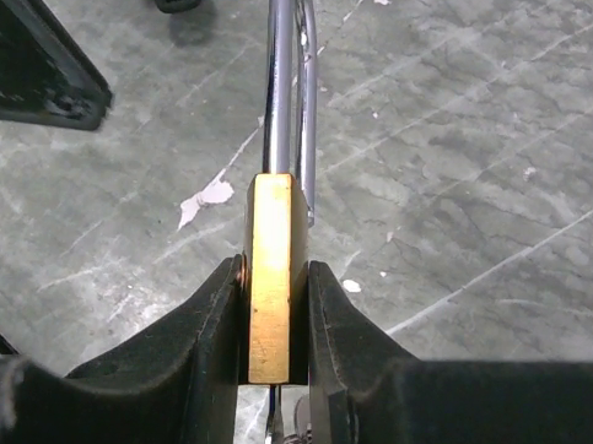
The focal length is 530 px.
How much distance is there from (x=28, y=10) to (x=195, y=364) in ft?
0.407

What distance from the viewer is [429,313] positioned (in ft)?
0.783

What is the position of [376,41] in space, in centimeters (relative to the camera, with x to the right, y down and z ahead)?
(3.9, -8.9, 25.9)

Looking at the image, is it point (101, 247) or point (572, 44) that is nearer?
point (572, 44)

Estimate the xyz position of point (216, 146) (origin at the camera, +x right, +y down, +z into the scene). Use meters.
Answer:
(-0.040, -0.038, 0.267)

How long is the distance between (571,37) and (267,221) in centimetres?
20.3

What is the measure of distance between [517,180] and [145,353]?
203mm

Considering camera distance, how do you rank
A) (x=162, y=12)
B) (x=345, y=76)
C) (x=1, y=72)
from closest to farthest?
(x=1, y=72)
(x=345, y=76)
(x=162, y=12)

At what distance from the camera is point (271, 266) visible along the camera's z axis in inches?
4.43

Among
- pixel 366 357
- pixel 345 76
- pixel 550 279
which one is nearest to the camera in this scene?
pixel 366 357

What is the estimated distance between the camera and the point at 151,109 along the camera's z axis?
0.277 metres

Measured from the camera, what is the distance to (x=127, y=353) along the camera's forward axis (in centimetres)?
8.2

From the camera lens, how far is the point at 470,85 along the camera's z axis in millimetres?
248

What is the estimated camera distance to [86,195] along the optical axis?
0.277 m

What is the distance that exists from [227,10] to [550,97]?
0.544 ft

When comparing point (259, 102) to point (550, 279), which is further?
point (259, 102)

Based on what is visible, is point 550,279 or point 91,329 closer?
point 550,279

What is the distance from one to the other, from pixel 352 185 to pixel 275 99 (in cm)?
12.8

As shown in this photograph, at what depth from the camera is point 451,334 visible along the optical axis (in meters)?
0.236

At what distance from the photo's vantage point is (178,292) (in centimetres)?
26.1

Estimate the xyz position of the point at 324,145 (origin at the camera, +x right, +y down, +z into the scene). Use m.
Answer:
(0.014, -0.037, 0.257)

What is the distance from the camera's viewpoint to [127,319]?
0.264 metres

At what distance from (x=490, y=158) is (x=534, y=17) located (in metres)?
0.072
